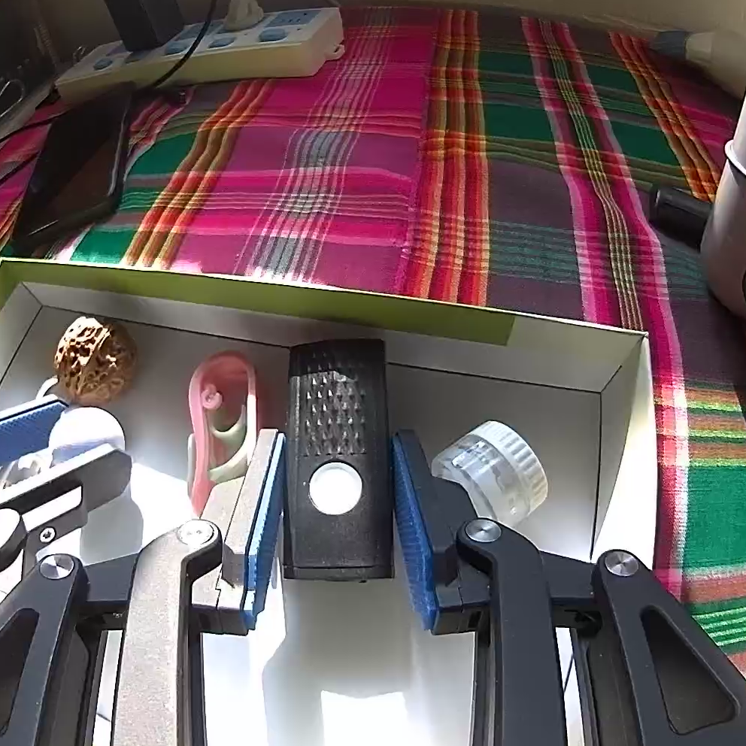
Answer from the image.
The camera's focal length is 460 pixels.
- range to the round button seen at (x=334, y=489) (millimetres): 108
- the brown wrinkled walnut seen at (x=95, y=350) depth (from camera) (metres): 0.14
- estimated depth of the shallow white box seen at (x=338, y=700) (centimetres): 10
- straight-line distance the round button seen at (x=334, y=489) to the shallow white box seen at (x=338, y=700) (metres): 0.06
